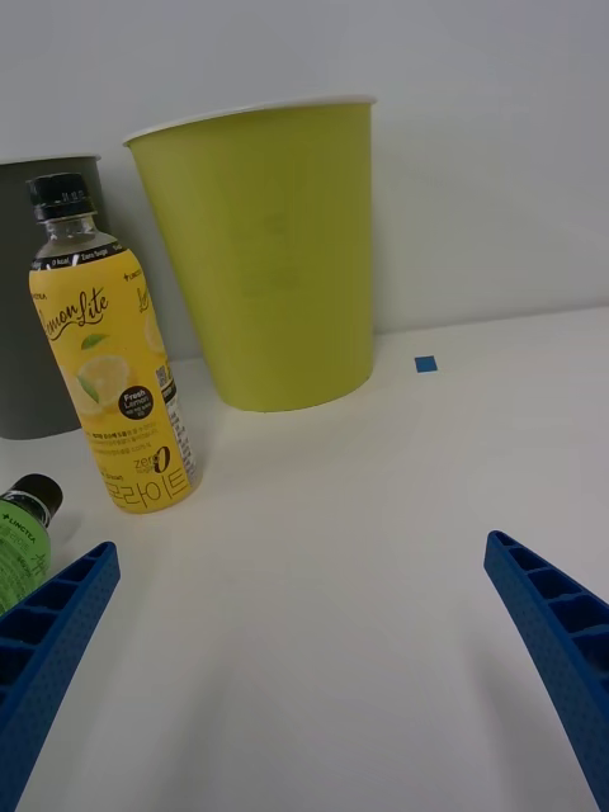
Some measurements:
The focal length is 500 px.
How big is the yellow bottle along its longest side (inches)?
8.1 inches
Tell me the width of the yellow bottle in the real world. (Unit: inches)
2.3 inches
